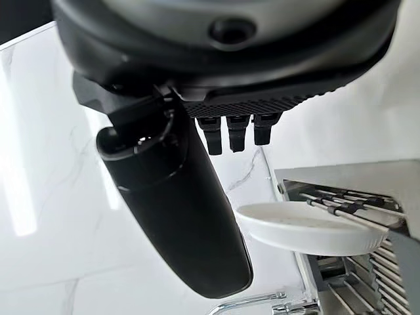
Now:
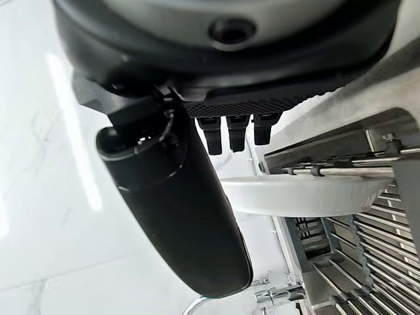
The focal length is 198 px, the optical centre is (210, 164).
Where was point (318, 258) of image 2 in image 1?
[333, 279]
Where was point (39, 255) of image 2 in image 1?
[73, 256]
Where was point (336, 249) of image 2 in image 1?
[351, 271]
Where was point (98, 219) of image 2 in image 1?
[127, 226]
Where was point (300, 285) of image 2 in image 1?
[315, 302]
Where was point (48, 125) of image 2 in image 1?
[86, 139]
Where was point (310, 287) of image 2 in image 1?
[324, 304]
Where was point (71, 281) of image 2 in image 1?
[101, 281]
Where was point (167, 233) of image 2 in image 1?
on the gripper
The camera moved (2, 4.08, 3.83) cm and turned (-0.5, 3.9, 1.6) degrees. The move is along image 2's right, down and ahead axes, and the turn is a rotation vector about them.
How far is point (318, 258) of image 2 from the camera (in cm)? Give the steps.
In image 1: (333, 279)
Lens distortion: small
Without the rotation = (333, 279) rotated by (0.5, -3.9, -1.6) degrees = (317, 269)
Disparity in y = 269 − 258 = 11 px
Pixels from centre = 269 − 164 = 105 px
Depth = (focal length × move down − pixels from centre × move ahead) ÷ disparity = (198 × 4.08 − 105 × 3.83) ÷ 11 = (807.84 − 402.15) ÷ 11 = 405.69 ÷ 11 = 36.9 cm
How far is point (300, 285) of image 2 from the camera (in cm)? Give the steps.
In image 1: (315, 302)
Lens distortion: small
Without the rotation = (315, 302) rotated by (0.5, -3.9, -1.6) degrees = (301, 292)
Disparity in y = 292 − 285 = 7 px, too small to triangulate
Depth by eye ≈ 40.2 cm
